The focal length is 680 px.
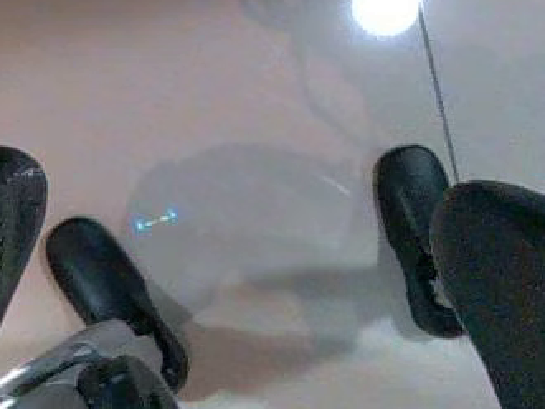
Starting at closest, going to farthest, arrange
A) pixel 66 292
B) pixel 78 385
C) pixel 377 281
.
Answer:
pixel 78 385 → pixel 66 292 → pixel 377 281

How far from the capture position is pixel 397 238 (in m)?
0.689

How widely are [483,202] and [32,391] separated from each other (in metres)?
0.262

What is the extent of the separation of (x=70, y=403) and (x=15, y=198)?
0.687 ft

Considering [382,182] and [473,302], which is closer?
[473,302]

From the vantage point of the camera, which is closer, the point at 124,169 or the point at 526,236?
the point at 526,236

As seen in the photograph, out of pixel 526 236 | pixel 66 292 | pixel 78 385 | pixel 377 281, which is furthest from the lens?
pixel 377 281

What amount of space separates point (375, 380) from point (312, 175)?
0.217 metres

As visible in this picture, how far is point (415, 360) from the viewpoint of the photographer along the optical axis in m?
0.720

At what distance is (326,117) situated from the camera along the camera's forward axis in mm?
677

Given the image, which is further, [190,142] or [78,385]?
[190,142]

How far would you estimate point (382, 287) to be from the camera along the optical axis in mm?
706

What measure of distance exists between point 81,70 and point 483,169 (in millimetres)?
419

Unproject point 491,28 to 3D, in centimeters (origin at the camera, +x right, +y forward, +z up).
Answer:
(22.2, 70.7, 18.0)

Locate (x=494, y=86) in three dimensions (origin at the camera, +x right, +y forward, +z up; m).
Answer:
(0.225, 0.714, 0.122)

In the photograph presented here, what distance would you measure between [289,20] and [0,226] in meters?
0.606

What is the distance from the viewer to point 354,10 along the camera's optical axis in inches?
26.44

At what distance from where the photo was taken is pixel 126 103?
2.076 feet

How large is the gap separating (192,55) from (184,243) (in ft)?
0.606

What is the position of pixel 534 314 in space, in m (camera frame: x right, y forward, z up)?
(0.031, 0.086, -0.013)

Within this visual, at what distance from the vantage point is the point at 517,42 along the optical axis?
715 millimetres

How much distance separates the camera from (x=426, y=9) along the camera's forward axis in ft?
2.258

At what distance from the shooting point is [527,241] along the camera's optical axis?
0.088 meters
